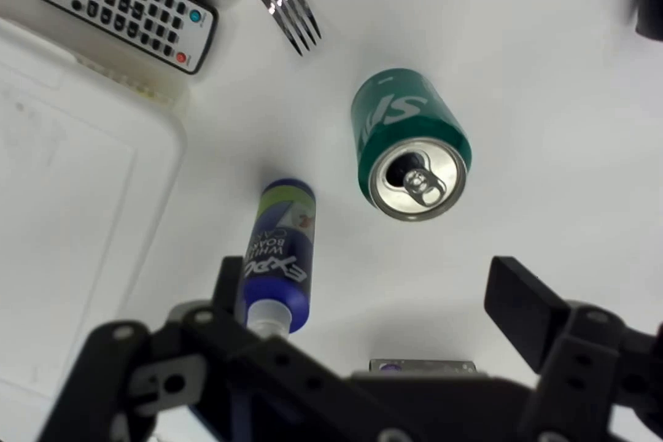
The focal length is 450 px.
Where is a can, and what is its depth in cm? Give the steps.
Location: (414, 151)
Edges: (357, 150), (466, 137)
Span in pixels = sqrt((466 - 357)**2 + (150 - 137)**2) = 110 px
Real span ~ 5.9 cm
Depth = focal length * real span / span in pixels = 450 * 5.9 / 110 = 24.1 cm
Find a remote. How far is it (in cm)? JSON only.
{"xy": [166, 26], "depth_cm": 31.4}
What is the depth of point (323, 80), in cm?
33.8
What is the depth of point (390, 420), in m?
0.07
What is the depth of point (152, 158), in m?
0.26
